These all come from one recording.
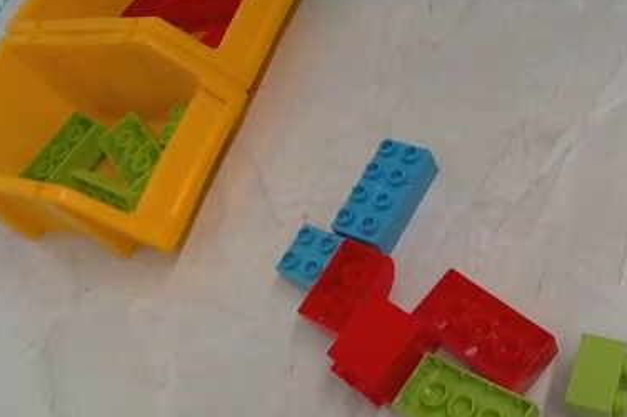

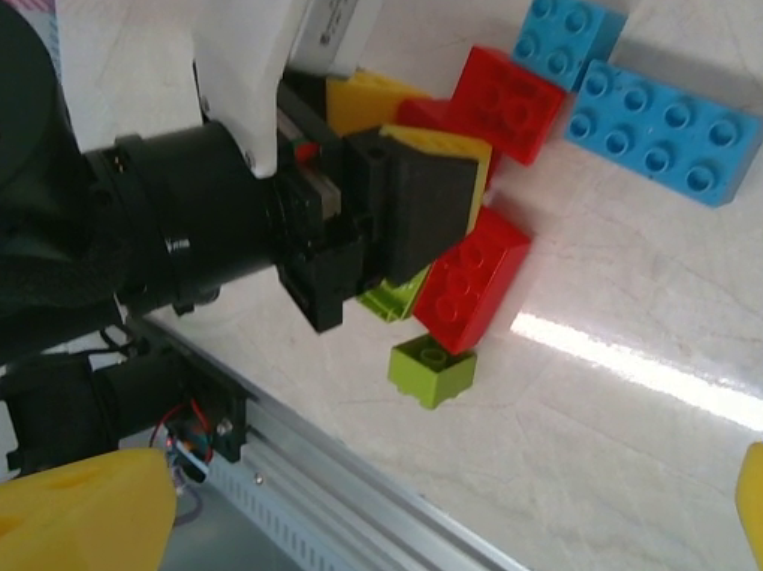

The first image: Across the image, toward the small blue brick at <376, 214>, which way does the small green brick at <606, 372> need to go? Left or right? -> left
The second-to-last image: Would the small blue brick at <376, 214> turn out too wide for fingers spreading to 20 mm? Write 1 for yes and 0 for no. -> 1
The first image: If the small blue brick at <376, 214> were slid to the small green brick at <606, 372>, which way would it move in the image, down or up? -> down
